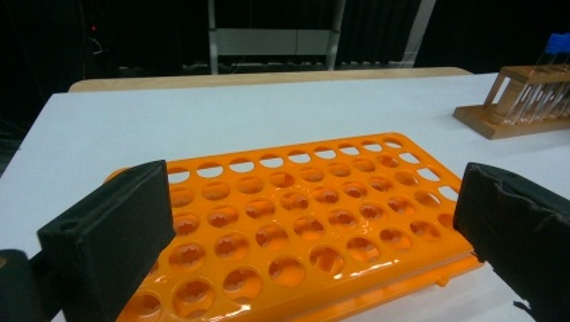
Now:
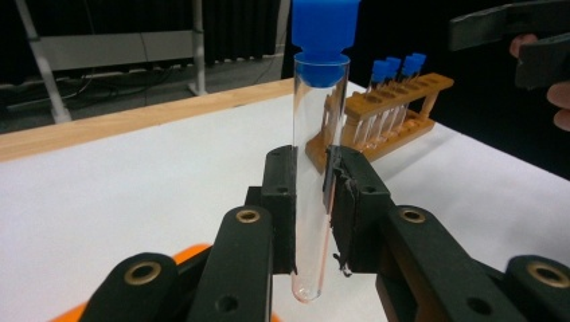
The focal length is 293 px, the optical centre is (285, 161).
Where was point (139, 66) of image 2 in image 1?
[276, 59]
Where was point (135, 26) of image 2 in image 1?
[281, 24]
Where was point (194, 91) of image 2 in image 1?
hidden
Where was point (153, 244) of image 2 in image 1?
hidden
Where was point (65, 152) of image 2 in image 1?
[273, 86]
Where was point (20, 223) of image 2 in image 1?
[259, 116]
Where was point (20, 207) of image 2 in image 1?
[256, 109]
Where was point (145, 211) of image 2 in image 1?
[333, 126]
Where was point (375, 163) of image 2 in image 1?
[528, 136]
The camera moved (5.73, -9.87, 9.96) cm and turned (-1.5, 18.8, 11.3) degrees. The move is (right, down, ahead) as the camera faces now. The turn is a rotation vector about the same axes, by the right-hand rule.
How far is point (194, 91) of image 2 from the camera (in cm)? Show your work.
Match in image 1: hidden, so can't triangulate
Depth by eye ≈ 188.8 cm
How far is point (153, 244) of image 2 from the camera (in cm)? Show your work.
Match in image 1: hidden, so can't triangulate
Depth by eye ≈ 24.0 cm
